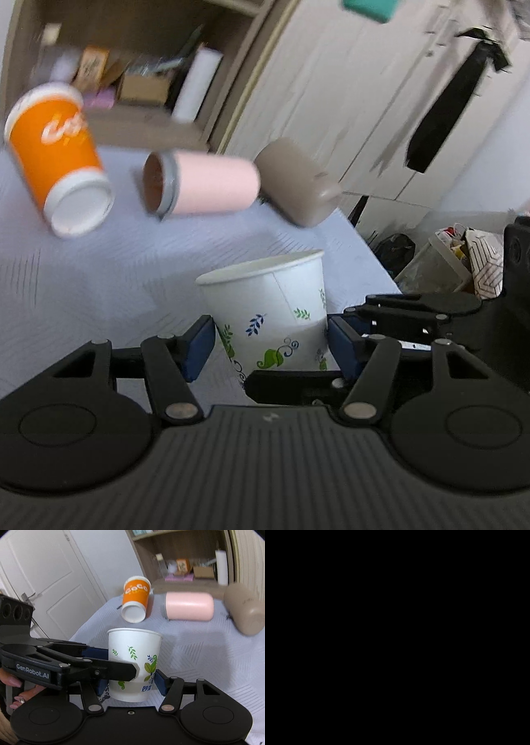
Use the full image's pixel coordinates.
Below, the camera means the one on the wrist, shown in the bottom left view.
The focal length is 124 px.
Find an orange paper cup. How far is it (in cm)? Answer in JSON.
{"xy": [135, 599], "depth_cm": 28.4}
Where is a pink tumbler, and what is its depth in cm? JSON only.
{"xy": [188, 605], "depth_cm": 21.9}
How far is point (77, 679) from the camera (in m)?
0.08
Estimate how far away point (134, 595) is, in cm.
29.1
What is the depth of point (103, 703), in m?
0.19
